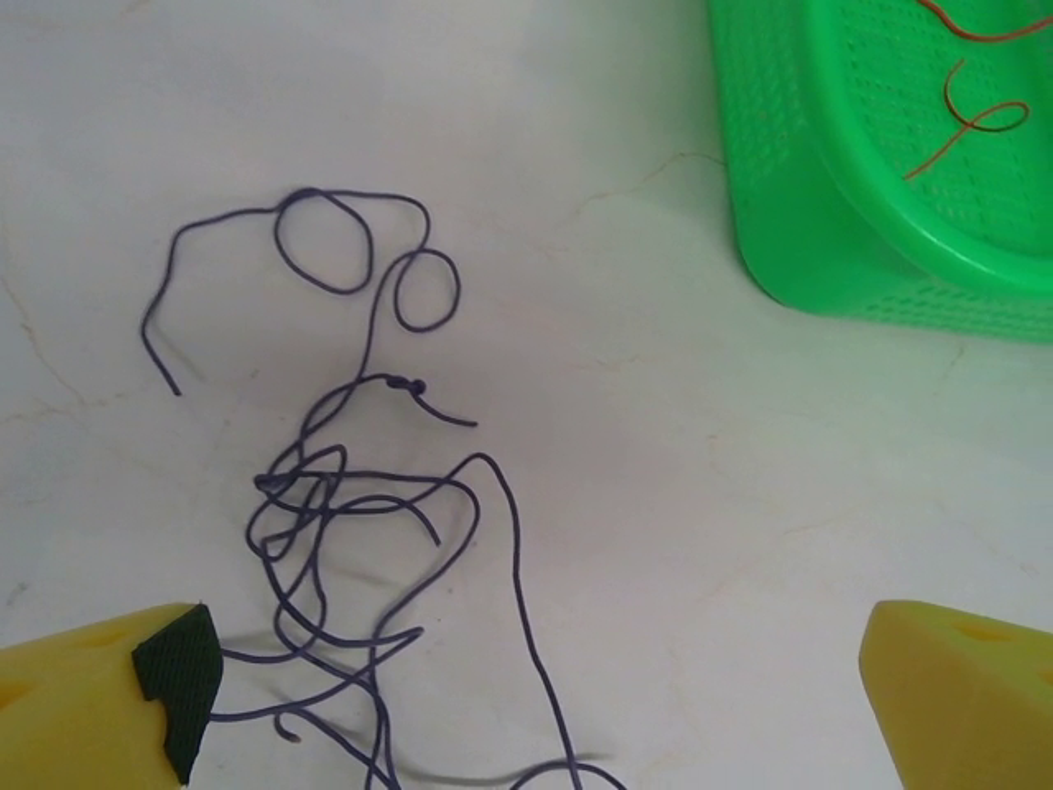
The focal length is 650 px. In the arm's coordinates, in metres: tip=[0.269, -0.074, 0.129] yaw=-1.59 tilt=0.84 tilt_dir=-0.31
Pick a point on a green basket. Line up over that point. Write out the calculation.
Green basket: at (831, 83)
Spot straight below the gripper: (425, 633)
Gap right in the image ≈ 0.092 m
Gap up in the image ≈ 0.142 m
Image right, in the arm's axes = (cos(yaw), sin(yaw)) = (cos(-1.59), sin(-1.59)) = (-0.019, -1.000)
Image up, in the arm's axes = (-sin(yaw), cos(yaw)) = (1.000, -0.019)
Move = gap right × image right + gap up × image up = 0.092 × (-0.019, -1.000) + 0.142 × (1.000, -0.019) = (0.140, -0.095) m
Goal = tip + move = (0.269, -0.074) + (0.140, -0.095) = (0.409, -0.169) m
Length of the move = √(0.140² + (-0.095)²) = 0.169 m
Lined up to begin with (within 0.02 m)? 0.169 ≥ 0.02, so no
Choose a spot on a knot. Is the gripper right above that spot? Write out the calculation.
Knot: at (397, 382)
Spot straight below the gripper: (425, 633)
Gap right in the image ≈ -0.013 m
Gap up in the image ≈ 0.077 m
Image right, in the arm's axes = (cos(yaw), sin(yaw)) = (cos(-1.59), sin(-1.59)) = (-0.019, -1.000)
Image up, in the arm's axes = (-sin(yaw), cos(yaw)) = (1.000, -0.019)
Move = gap right × image right + gap up × image up = -0.013 × (-0.019, -1.000) + 0.077 × (1.000, -0.019) = (0.077, 0.012) m
Goal = tip + move = (0.269, -0.074) + (0.077, 0.012) = (0.346, -0.062) m
Length of the move = √(0.077² + 0.012²) = 0.078 m
Lined up (within 0.02 m)? 0.078 ≥ 0.02, so no
